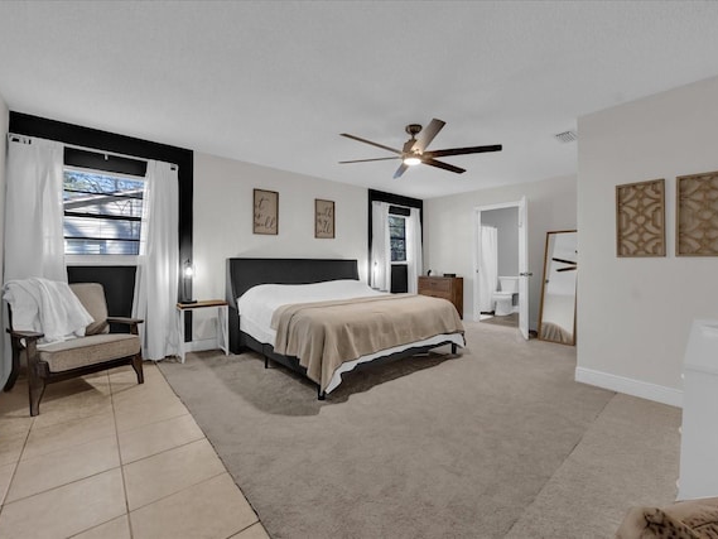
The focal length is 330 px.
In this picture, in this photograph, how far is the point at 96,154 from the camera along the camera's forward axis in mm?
3862

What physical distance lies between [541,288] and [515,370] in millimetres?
2399

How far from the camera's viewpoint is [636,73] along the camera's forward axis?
2472 millimetres

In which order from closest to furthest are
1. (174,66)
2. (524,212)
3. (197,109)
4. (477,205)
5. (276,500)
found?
(276,500)
(174,66)
(197,109)
(524,212)
(477,205)

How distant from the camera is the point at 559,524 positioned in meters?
1.49

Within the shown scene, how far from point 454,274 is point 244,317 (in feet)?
14.2

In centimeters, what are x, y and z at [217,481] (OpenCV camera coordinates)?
(-76, 115, 185)

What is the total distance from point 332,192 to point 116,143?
3003mm

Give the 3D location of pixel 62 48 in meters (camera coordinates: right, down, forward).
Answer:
(-2.03, -1.52, 2.38)

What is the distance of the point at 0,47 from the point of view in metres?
2.39

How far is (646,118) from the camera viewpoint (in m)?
2.79

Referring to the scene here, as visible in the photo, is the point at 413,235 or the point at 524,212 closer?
the point at 524,212

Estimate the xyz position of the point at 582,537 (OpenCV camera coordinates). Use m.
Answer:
(0.97, 1.16, 1.41)

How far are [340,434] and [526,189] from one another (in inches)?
210

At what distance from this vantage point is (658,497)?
163 cm

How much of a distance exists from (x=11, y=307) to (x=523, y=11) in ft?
14.6

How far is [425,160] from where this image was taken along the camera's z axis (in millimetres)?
3365

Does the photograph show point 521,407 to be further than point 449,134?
No

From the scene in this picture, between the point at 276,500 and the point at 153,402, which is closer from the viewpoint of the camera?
the point at 276,500

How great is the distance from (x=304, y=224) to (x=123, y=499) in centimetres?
423

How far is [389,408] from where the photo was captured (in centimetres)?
271

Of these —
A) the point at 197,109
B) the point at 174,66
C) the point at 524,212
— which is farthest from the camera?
the point at 524,212

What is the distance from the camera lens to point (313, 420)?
2.52 metres
